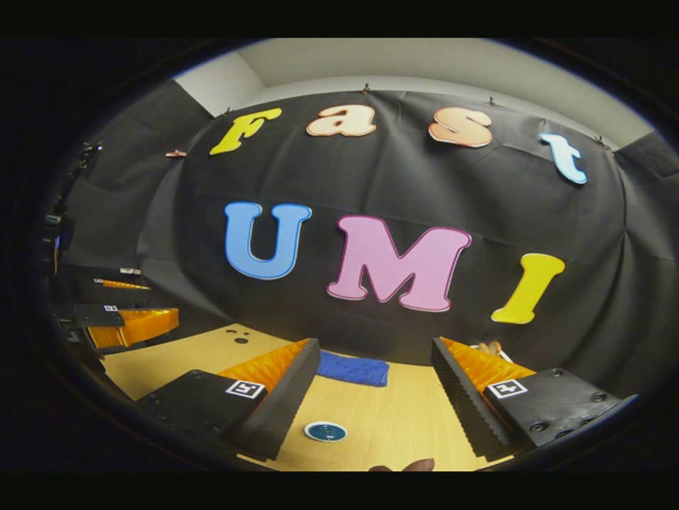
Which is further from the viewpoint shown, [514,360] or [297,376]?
[514,360]

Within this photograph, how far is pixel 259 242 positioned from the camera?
71.4 cm

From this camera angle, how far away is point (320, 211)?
25.05 inches

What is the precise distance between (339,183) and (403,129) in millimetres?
296

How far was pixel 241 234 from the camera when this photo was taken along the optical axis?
2.319 feet

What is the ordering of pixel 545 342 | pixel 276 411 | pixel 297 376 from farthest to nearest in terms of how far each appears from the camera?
pixel 545 342 > pixel 297 376 > pixel 276 411

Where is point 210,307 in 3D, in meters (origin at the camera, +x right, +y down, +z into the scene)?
(-0.548, 0.224, 0.725)

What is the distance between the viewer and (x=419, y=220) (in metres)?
0.553

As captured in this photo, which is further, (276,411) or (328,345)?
(328,345)

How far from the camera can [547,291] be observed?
43.6 cm

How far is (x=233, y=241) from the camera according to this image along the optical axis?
27.63 inches

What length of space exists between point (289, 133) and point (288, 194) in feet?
1.005

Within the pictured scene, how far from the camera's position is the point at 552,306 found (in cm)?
42.9

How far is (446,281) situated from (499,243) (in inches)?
8.34

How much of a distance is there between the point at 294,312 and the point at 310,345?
610 millimetres

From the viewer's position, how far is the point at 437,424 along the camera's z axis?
1.092 feet

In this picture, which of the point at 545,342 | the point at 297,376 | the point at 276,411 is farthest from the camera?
the point at 545,342

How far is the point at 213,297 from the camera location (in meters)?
0.720

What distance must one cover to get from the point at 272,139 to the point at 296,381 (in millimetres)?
837

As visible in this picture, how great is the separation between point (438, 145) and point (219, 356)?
106.5cm

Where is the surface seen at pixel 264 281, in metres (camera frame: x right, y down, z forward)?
(-0.273, 0.101, 0.727)

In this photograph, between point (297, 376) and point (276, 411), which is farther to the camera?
point (297, 376)

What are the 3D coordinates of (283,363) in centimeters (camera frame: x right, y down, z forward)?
(-3.6, 7.0, 10.7)
